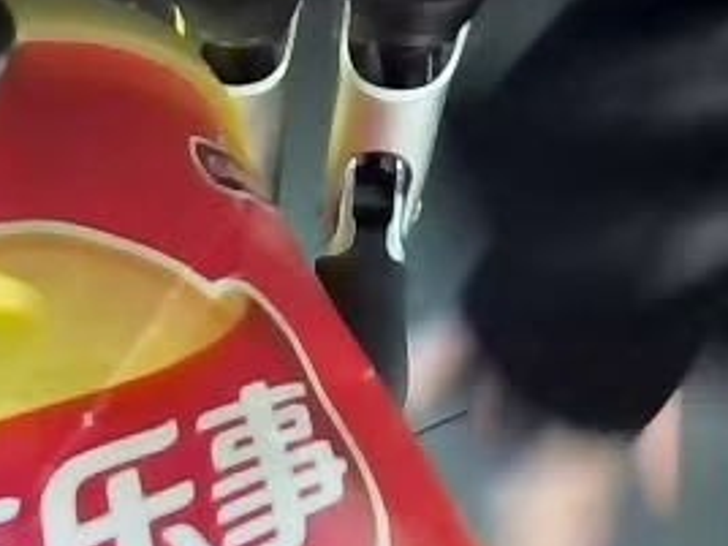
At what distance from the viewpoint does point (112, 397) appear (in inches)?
2.84

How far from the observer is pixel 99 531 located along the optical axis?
6.7 cm

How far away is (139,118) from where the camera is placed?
85 millimetres

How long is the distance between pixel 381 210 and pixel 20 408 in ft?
0.22

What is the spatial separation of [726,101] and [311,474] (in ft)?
0.48

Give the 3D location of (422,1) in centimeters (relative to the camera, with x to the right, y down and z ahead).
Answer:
(0.6, -2.8, 9.3)

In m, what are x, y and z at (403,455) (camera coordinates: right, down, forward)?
(0.004, 0.017, 0.083)

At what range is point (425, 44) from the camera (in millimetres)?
107

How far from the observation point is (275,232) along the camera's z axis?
0.09m

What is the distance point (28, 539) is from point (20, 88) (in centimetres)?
4.3

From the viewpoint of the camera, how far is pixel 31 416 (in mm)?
69

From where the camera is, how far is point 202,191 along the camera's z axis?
8.6 centimetres

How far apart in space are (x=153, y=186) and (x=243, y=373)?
0.02 meters

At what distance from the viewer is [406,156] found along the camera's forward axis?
0.12 meters

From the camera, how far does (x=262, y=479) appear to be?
74mm

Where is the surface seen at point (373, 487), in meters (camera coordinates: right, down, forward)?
(0.001, 0.020, 0.079)
